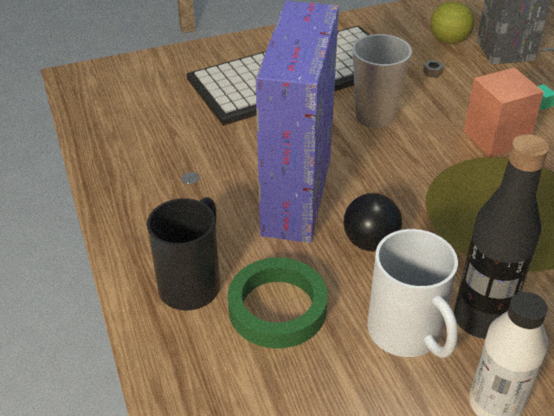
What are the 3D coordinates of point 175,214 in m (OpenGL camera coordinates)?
(-0.108, -0.007, -0.808)

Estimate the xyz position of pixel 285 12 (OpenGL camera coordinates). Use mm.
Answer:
(9, 216, -842)

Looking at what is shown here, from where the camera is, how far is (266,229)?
888 millimetres

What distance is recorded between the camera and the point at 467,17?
1169mm

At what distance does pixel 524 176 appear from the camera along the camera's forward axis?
0.657 m

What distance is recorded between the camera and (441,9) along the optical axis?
3.869 feet

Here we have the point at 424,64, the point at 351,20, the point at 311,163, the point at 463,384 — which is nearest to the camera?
the point at 463,384

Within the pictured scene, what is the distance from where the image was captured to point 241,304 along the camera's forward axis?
0.792 m

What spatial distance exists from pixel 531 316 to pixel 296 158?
29.8 cm

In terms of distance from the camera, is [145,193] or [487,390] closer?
[487,390]

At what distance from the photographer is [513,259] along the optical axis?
70.6 cm

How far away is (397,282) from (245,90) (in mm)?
479

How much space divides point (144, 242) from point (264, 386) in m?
0.245

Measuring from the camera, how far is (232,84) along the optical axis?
1107 millimetres

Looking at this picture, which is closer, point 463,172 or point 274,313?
point 274,313

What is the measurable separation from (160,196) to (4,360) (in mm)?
917

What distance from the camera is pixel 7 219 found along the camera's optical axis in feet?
6.549

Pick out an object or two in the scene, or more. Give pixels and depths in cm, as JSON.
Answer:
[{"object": "box", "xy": [501, 110], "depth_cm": 95.1}, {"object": "nut", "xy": [433, 68], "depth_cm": 113.5}]
